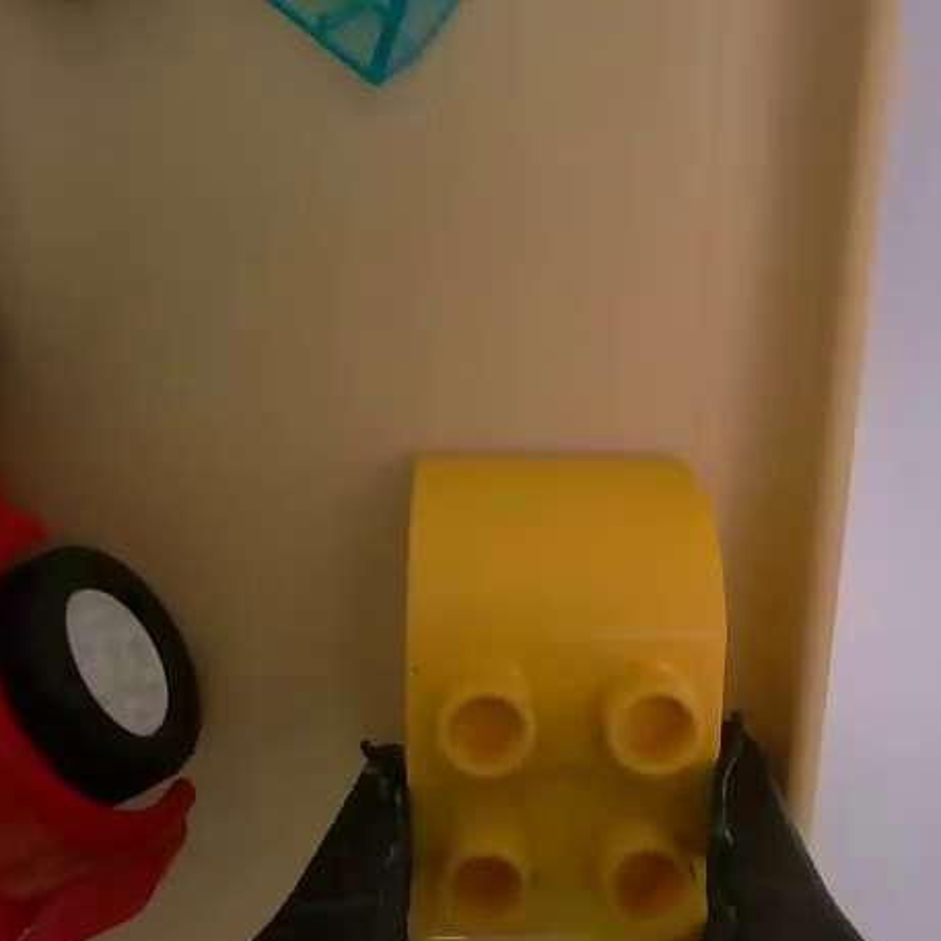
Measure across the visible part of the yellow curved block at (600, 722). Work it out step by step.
Actual size ~ 3.0 cm
Opposite edges: (408, 722), (719, 722)
Size in pixels = 719 - 408 = 311 px
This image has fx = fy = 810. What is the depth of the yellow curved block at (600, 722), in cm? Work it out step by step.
Distance = focal length * actual size / size in pixels = 810 * 3.0 / 311 = 7.8 cm
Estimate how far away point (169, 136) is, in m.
0.092
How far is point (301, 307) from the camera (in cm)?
9.5
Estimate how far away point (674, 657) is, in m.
0.077
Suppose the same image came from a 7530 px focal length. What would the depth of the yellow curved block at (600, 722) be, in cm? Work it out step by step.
Distance = focal length * actual size / size in pixels = 7530 * 3.0 / 311 = 72.6 cm
